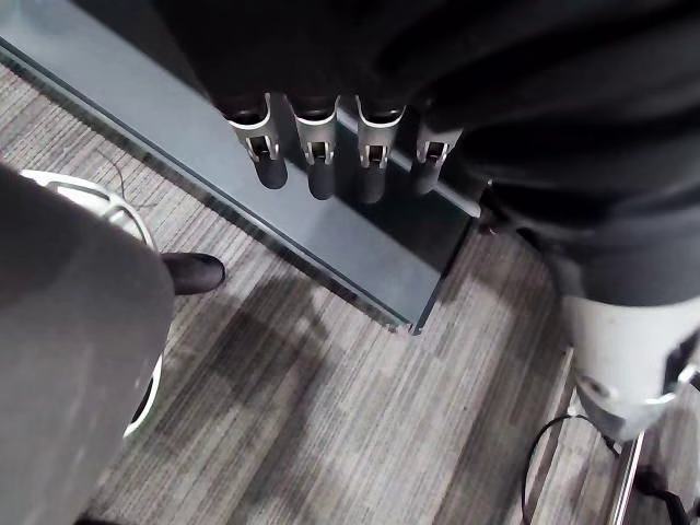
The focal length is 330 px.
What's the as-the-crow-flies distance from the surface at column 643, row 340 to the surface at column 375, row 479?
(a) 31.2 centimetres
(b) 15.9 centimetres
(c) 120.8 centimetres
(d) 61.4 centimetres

d

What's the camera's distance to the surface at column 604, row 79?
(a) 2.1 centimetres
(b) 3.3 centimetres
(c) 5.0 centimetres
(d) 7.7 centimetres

c

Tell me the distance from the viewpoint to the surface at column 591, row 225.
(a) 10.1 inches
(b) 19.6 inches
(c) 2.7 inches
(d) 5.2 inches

c

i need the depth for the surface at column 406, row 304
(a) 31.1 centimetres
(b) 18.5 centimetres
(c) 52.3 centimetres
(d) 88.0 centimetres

c

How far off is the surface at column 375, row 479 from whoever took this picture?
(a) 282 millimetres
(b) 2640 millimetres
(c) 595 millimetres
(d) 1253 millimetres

c

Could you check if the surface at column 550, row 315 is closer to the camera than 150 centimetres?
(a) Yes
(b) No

a

